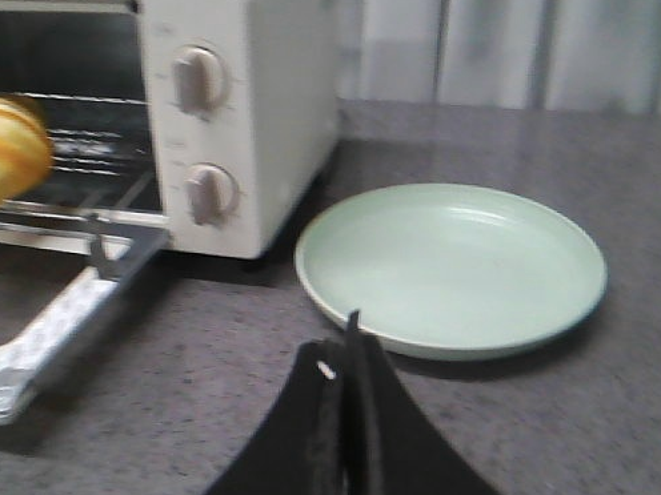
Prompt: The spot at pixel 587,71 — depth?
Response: 69.8cm.

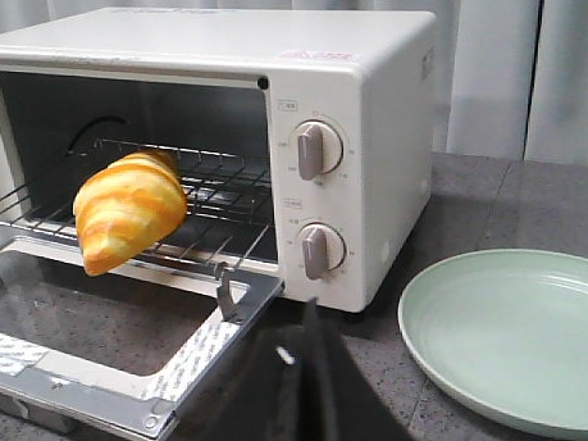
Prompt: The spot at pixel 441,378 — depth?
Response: 39.0cm.

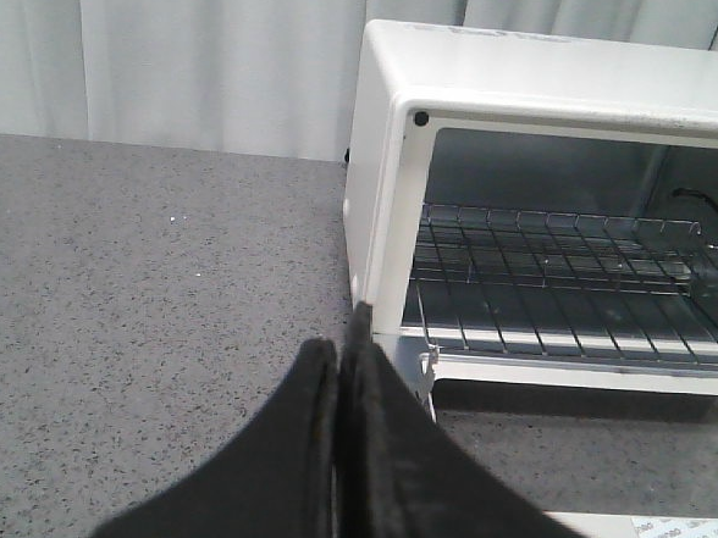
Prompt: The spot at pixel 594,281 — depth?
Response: 51.0cm.

